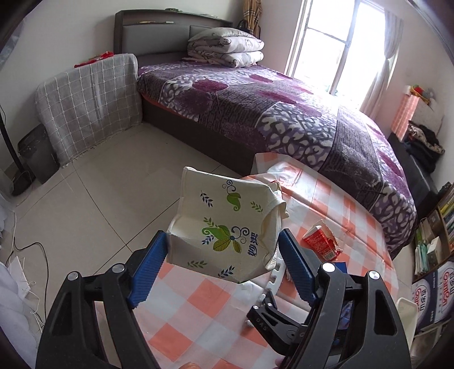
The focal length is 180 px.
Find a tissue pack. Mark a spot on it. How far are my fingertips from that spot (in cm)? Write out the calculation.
Where the fingertips would meet: at (223, 233), depth ≈ 13.1 cm
Tissue pack: at (227, 227), depth ≈ 12.2 cm
Ahead = object depth − fingertip depth = 12.2 − 13.1 = -0.9 cm
Right of the fingertips ≈ 0.3 cm
Down from the fingertips ≈ -0.7 cm
Total distance = √(ahead² + right² + down²) = √((-0.9)² + 0.3² + (-0.7)²) = 1.2 cm
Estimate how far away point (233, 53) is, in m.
1.216
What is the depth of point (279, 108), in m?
0.649
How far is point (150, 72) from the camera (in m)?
0.876
